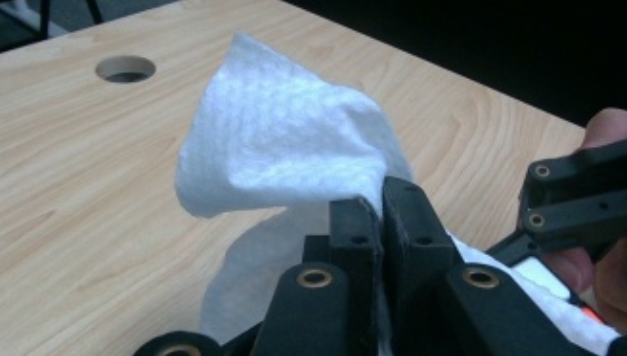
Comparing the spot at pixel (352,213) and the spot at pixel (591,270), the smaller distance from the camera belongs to the spot at pixel (352,213).
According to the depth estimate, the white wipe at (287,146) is 10.9 cm from the camera.
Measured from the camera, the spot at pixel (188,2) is 50.2 cm away.
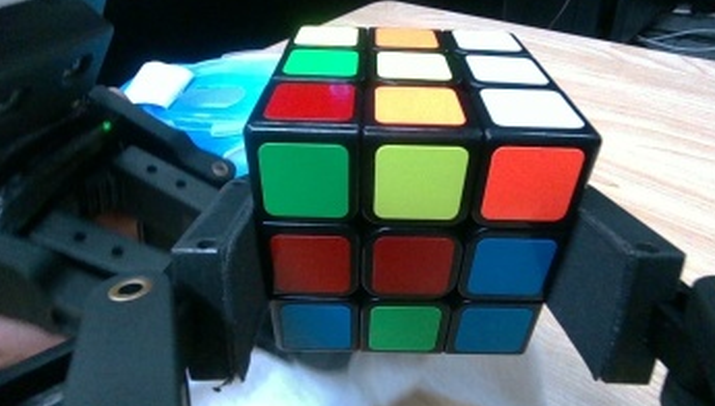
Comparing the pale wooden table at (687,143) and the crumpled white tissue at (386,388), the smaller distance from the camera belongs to the crumpled white tissue.
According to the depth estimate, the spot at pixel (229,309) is 7.1 cm from the camera.
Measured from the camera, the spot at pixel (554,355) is 19.2 cm away.
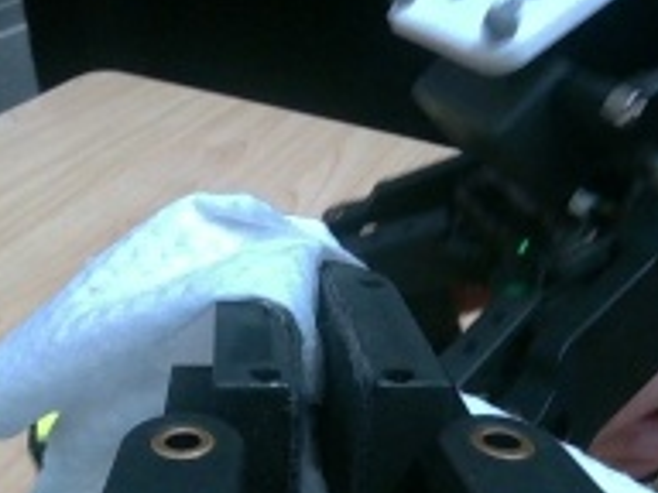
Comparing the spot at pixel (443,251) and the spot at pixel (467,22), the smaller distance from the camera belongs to the spot at pixel (467,22).
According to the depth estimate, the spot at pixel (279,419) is 7.7 cm from the camera.
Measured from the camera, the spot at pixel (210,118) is 54.5 cm away.
